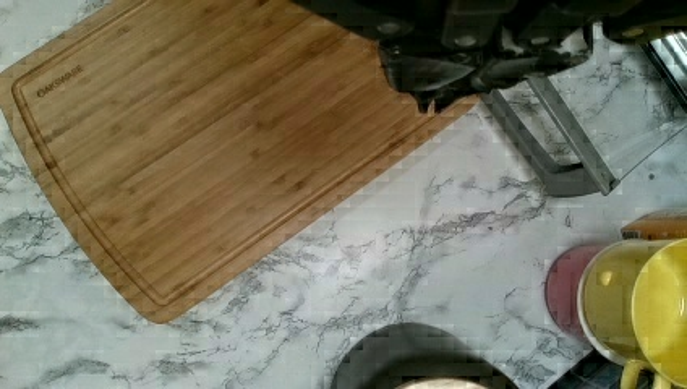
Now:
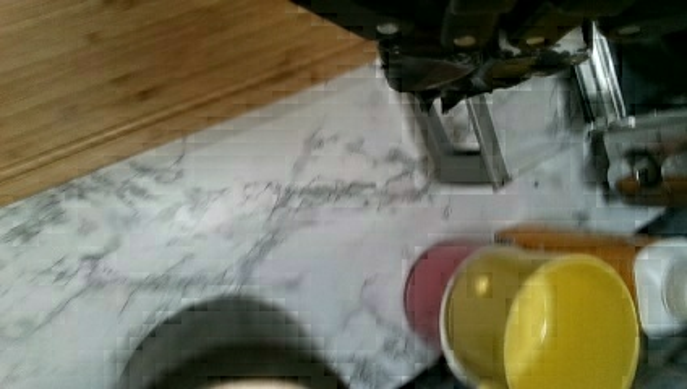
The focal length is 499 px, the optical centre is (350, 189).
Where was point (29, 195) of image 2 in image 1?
[236, 275]
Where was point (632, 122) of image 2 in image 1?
out of view
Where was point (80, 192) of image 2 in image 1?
[269, 265]
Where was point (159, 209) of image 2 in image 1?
[326, 267]
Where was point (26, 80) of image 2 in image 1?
[221, 194]
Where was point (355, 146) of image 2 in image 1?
[469, 183]
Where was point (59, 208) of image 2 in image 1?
[257, 280]
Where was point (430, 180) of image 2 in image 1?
[545, 197]
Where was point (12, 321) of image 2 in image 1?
[243, 370]
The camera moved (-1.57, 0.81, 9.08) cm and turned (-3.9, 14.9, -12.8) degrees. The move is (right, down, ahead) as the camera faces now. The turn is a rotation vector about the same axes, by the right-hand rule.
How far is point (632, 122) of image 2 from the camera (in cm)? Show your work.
In image 1: out of view, so can't triangulate
Estimated depth: about 46.2 cm
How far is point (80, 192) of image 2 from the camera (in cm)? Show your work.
In image 1: (269, 265)
Lens distortion: small
Corrected for the turn = (269, 265) rotated by (3.9, -14.9, 12.8) degrees = (116, 199)
Parallax in x = 116 - 80 = 36 px
Pixels from centre = 116 - 350 = -234 px
Depth = (focal length * move right - pixels from centre * move ahead) / parallax = (499 * (-1.57) - (-234) * 9.08) / 36 = (-783.43 - (-2124.72)) / 36 = 1341.29 / 36 = 37.3 cm
